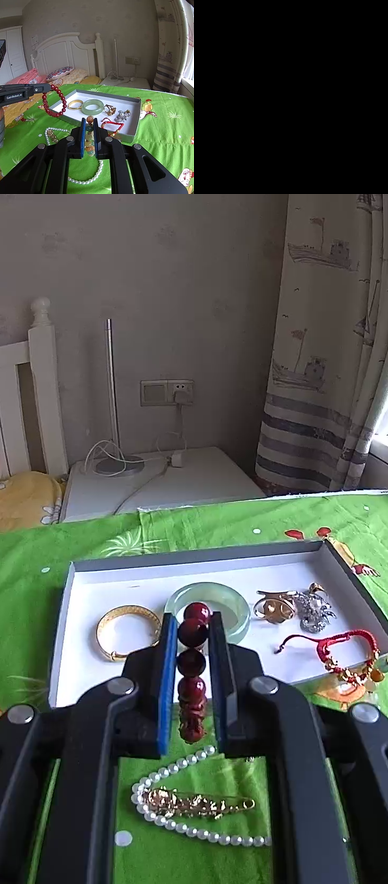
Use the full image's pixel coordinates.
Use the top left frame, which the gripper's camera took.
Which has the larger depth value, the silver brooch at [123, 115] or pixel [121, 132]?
I think the silver brooch at [123, 115].
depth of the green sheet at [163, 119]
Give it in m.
About 0.240 m from the camera.
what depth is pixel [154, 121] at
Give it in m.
The camera is 0.241 m from pixel [154, 121].
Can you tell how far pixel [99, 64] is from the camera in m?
1.087 m from the camera.
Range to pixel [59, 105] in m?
Around 0.342 m.
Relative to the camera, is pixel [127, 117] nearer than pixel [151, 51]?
Yes
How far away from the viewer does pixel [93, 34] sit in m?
0.956 m or so.
